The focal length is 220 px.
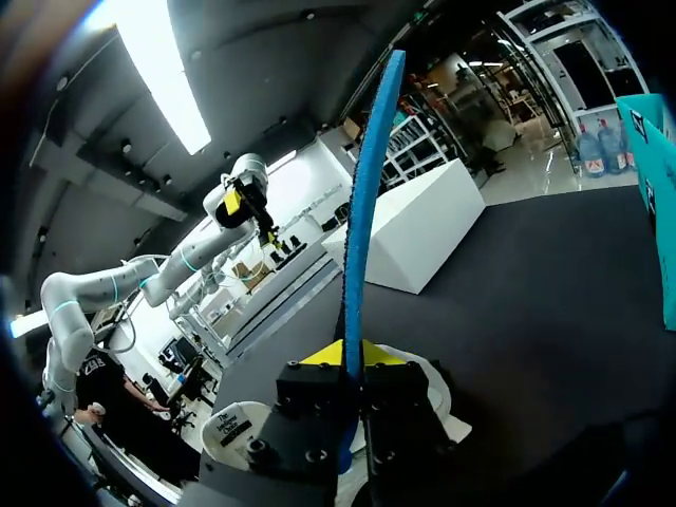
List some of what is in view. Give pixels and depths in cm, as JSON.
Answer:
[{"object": "insole", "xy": [364, 211], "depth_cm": 7.5}, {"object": "shoe", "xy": [235, 424], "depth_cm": 12.5}]

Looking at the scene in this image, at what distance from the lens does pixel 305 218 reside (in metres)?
4.021

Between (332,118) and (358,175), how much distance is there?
5.385 meters

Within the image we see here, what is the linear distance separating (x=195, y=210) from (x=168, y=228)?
2.667 ft

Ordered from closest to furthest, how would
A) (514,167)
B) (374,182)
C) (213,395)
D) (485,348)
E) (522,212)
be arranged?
1. (374,182)
2. (485,348)
3. (522,212)
4. (514,167)
5. (213,395)

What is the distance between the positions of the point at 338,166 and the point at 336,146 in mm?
520

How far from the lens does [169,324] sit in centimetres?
359.8

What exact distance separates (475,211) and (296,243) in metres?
3.633

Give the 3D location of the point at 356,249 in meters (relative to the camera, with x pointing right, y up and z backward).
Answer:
(0.001, 0.004, -0.080)

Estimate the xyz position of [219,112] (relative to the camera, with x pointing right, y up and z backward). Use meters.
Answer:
(-2.130, 2.332, -2.444)

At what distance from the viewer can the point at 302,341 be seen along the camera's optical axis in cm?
55.2

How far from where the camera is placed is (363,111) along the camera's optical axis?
305.9 cm

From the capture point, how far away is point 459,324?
26.9cm

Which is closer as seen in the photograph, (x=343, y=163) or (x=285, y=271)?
(x=285, y=271)

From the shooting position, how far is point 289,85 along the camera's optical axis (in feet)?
9.857

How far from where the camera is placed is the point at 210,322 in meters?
3.758

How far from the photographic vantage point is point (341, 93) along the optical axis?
3.408 metres

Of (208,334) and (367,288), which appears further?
(208,334)
